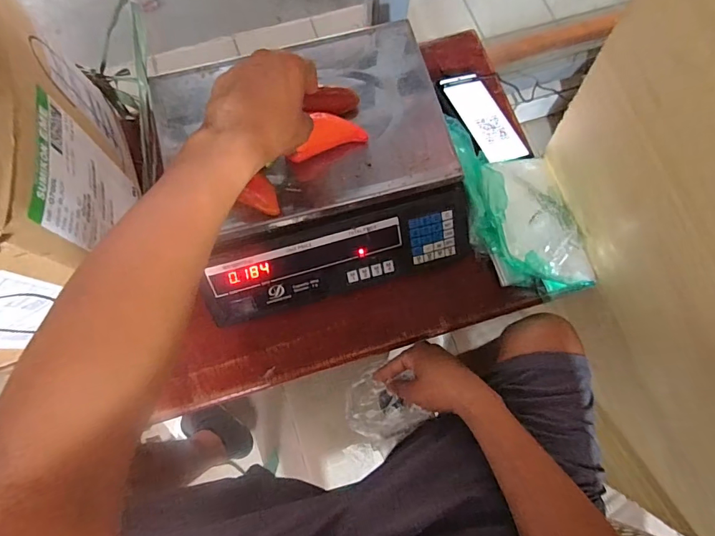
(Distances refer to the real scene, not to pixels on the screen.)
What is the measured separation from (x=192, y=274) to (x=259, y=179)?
20.7 centimetres

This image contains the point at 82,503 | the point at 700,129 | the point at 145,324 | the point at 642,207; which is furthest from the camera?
the point at 642,207

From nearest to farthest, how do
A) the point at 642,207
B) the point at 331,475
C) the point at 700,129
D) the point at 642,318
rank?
the point at 700,129 → the point at 642,207 → the point at 642,318 → the point at 331,475

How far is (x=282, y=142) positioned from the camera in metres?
0.35

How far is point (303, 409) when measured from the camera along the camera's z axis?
3.121 ft

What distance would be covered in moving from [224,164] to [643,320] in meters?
0.50

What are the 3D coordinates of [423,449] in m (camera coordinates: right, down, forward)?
(0.074, 0.204, 0.478)

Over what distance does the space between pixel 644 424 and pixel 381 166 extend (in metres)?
0.51

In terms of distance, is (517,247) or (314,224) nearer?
(314,224)

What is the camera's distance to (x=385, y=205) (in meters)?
0.51

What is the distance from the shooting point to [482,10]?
1386 mm

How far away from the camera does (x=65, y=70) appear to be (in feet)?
1.52

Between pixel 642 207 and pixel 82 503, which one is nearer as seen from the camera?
pixel 82 503

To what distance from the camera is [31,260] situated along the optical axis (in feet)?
1.19

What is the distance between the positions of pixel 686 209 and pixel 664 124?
0.08m

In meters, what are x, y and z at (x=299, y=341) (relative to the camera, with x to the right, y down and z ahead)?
(-0.076, 0.096, 0.560)

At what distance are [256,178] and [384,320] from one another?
243mm

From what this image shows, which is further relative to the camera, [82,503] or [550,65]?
[550,65]

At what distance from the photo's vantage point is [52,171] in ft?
1.23

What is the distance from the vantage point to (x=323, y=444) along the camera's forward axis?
0.94 m

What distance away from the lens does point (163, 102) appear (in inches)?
20.60

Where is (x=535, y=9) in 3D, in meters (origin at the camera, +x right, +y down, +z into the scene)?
(0.517, -0.752, 1.237)

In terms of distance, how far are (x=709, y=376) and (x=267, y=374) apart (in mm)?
480
